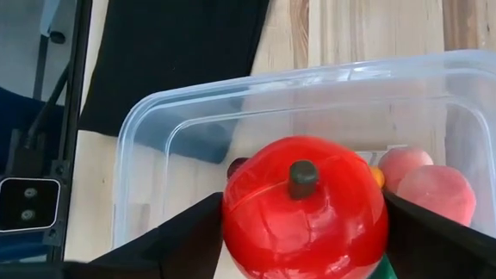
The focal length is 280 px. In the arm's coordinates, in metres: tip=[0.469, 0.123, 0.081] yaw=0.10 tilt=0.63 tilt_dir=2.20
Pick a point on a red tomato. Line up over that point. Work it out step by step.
Red tomato: pixel (301, 227)
Going straight down, the gripper lands at: (303, 203)
Gap right in the picture ≈ 0.007 m
Gap up in the picture ≈ -0.007 m
Picture right, in the arm's axes = (cos(yaw), sin(yaw)) = (cos(0.10), sin(0.10)) = (0.995, 0.100)
Picture up, in the arm's axes = (-sin(yaw), cos(yaw)) = (-0.100, 0.995)
Move = gap right × picture right + gap up × picture up = 0.007 × (0.995, 0.100) + (-0.007) × (-0.100, 0.995) = (0.008, -0.006) m
Goal = tip + move = (0.469, 0.123) + (0.008, -0.006) = (0.477, 0.117) m
Length of the move = √(0.008² + (-0.006)²) = 0.010 m
Lined up already (within 0.02 m)? 0.010 < 0.02, so yes
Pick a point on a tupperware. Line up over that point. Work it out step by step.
Tupperware: pixel (169, 129)
Going straight down, the gripper lands at: (303, 203)
Gap right in the picture ≈ -0.079 m
Gap up in the picture ≈ 0.040 m
Picture right, in the arm's axes = (cos(yaw), sin(yaw)) = (cos(0.10), sin(0.10)) = (0.995, 0.100)
Picture up, in the arm's axes = (-sin(yaw), cos(yaw)) = (-0.100, 0.995)
Move = gap right × picture right + gap up × picture up = -0.079 × (0.995, 0.100) + 0.040 × (-0.100, 0.995) = (-0.083, 0.032) m
Goal = tip + move = (0.469, 0.123) + (-0.083, 0.032) = (0.386, 0.155) m
Length of the move = √((-0.083)² + 0.032²) = 0.089 m
Lined up already (within 0.02 m)? 0.089 ≥ 0.02, so no
